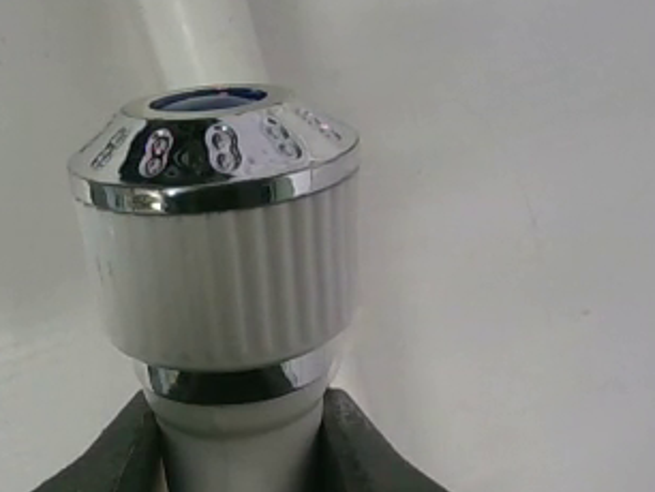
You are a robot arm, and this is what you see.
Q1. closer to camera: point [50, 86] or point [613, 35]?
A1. point [50, 86]

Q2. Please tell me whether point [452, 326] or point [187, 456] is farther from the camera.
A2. point [452, 326]

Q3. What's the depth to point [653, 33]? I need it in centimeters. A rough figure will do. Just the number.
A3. 31

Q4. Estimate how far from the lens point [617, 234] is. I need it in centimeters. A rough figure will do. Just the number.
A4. 32

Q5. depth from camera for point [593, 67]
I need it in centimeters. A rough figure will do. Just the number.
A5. 30

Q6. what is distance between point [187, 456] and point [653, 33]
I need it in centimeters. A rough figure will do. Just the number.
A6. 26

